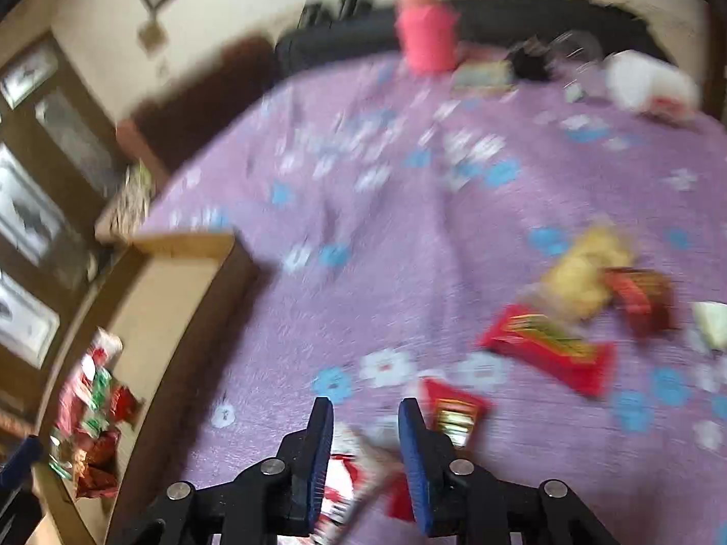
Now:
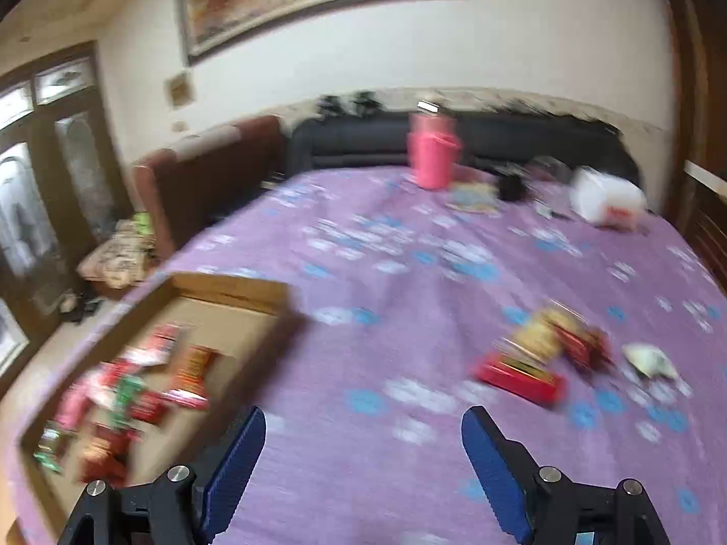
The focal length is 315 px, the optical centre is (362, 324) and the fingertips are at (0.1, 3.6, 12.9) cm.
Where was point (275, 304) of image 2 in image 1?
[221, 259]
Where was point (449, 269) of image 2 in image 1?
[450, 173]
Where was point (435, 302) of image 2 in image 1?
[431, 225]
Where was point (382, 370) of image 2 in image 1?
[358, 336]
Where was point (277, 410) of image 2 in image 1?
[229, 399]
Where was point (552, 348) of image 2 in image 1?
[596, 299]
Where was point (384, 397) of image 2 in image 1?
[356, 379]
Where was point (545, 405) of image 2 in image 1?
[581, 392]
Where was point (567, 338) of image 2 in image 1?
[617, 281]
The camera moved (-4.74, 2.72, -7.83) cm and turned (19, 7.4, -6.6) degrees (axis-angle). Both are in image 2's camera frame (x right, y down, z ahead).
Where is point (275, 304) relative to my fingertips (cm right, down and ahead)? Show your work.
Same point in image 1: (221, 259)
Lens distortion: small
With the camera's turn undone = (221, 259) rotated by (-19, -7.4, 6.6) degrees = (175, 345)
Shift in x = 175 - 275 = -100 px
Pixels from centre = 175 - 362 = -187 px
Depth = (focal length × move right - pixels from centre × move ahead) / shift = (315 × (-4.74) - (-187) × (-7.83)) / (-100) = (-1493.1 - 1464.21) / (-100) = -2957.31 / (-100) = 29.6 cm
Right of the camera ≈ -8.4 cm
Down from the camera ≈ -1.9 cm
From the fingertips = (right, down, depth) - fingertips = (-8.4, -1.9, 29.6) - (0.1, 3.6, 12.9) = (-8.5, -5.5, 16.7) cm
Between the fingers? no
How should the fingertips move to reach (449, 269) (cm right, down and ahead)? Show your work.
Same point in image 1: (450, 173)
Lens distortion: too large to triangulate
Depth ≈ 32.9 cm
Right of the camera ≈ 9.4 cm
Down from the camera ≈ -6.0 cm
From the fingertips = (right, down, depth) - fingertips = (9.4, -6.0, 32.9) - (0.1, 3.6, 12.9) = (9.3, -9.6, 20.0) cm
Between the fingers? no
